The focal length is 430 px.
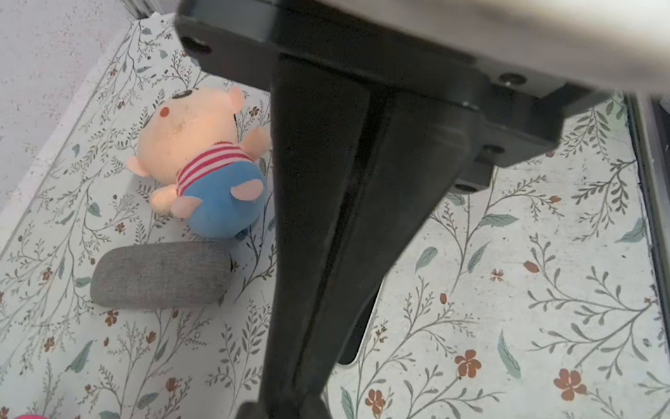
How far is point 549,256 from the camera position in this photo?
1.156 ft

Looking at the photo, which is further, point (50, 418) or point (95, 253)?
point (95, 253)

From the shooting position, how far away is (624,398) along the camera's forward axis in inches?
11.83

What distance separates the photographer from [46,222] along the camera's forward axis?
1.759 ft

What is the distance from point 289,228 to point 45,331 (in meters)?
0.493

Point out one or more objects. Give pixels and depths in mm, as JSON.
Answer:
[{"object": "peach plush pig", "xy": [201, 172], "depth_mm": 398}]

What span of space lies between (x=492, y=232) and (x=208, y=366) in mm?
270

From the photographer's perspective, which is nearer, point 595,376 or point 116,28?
point 595,376

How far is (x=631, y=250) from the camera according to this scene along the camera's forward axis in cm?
34.1

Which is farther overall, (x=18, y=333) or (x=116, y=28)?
(x=116, y=28)

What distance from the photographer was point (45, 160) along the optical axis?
0.603m

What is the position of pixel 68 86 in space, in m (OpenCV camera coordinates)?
(-0.437, -0.188, 0.643)

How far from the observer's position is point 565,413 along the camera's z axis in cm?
30.3

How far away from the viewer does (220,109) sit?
1.393ft

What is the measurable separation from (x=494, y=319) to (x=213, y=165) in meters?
0.272

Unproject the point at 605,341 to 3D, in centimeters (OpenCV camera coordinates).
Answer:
(18.3, 8.3, 31.8)

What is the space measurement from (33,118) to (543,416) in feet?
2.316

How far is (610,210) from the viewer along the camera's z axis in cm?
35.7
